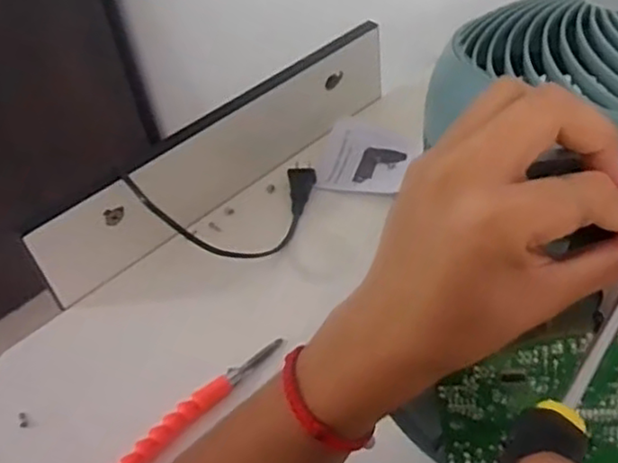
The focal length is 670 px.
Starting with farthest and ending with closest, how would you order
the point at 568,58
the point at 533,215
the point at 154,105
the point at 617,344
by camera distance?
the point at 154,105
the point at 568,58
the point at 617,344
the point at 533,215

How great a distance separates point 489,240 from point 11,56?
4.120 feet

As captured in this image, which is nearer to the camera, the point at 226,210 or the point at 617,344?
the point at 617,344

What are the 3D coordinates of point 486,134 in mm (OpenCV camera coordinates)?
(69, -38, 256)

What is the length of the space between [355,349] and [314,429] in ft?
0.13

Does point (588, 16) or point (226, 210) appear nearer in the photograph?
point (588, 16)

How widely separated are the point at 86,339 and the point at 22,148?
3.237ft

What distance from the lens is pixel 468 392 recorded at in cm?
30.0

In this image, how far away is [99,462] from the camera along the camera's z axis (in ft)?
1.65

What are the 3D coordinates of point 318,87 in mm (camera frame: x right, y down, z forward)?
(10, -144, 665)

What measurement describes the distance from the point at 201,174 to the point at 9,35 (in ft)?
2.79

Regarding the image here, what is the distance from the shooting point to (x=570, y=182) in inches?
9.63

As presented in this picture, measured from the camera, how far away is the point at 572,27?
40.3 centimetres

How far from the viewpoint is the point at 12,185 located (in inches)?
57.21

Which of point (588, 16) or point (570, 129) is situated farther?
point (588, 16)

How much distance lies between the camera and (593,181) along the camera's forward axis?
0.25 meters

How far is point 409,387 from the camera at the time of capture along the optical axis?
29.3cm

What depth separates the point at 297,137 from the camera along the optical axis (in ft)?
2.22

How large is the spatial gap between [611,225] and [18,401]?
448 mm

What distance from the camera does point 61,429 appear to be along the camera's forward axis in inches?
20.26

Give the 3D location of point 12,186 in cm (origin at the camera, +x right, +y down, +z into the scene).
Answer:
(-62.4, -9.6, 145.4)

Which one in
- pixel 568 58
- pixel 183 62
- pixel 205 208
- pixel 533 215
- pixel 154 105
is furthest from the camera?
pixel 154 105
